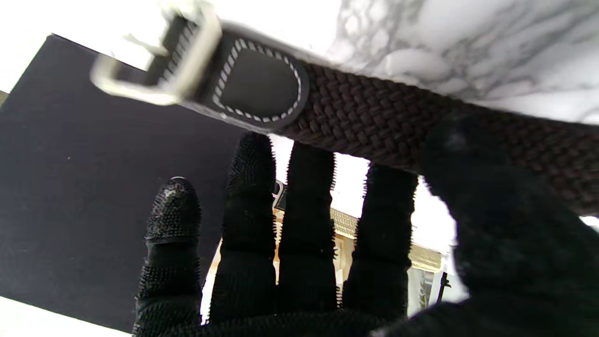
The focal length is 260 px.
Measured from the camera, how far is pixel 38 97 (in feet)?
0.47

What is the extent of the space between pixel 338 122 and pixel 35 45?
0.23 meters

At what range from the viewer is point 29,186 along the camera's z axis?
134mm

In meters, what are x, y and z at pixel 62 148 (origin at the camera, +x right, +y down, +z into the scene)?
(-0.129, -0.013, 0.142)

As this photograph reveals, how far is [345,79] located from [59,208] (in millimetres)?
161

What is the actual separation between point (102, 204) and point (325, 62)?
14.1 centimetres

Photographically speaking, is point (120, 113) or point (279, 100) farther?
point (120, 113)

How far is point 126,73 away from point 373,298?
18.3cm

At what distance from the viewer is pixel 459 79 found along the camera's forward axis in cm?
9.0

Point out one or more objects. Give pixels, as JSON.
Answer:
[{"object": "metal buckle", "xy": [192, 63]}]

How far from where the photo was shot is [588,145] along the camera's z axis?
8.0 cm

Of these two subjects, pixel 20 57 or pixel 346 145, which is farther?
pixel 20 57

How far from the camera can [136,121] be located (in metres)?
0.15

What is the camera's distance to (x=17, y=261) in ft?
0.42

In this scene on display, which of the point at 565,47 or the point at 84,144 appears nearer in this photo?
the point at 565,47

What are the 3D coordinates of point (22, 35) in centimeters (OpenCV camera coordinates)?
(-18.7, -9.4, 17.1)

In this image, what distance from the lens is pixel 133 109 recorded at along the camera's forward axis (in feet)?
0.51

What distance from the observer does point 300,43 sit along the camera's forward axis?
0.10m
